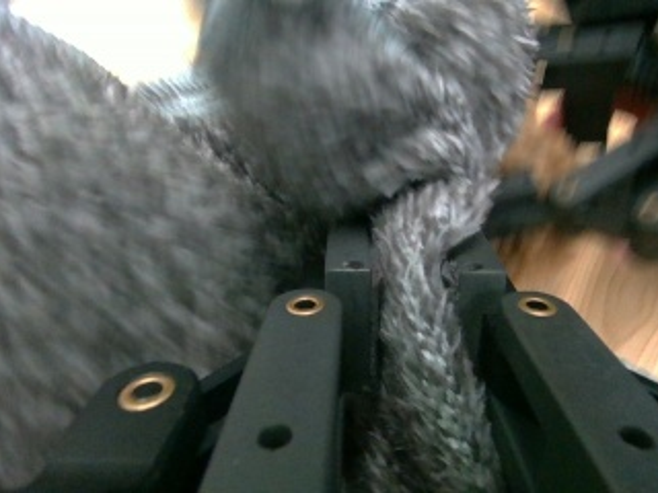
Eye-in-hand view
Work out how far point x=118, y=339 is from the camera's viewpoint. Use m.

Point x=118, y=339 sits 0.10m from the camera.

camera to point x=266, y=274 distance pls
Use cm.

In camera coordinates, point x=266, y=274 has a depth of 11cm.

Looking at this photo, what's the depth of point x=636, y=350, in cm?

Point x=636, y=350 sits 18cm from the camera.

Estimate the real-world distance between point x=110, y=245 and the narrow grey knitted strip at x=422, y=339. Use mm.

A straight line from point x=110, y=245 to the narrow grey knitted strip at x=422, y=339 would be 72mm long.

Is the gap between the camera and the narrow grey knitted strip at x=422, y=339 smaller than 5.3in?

yes

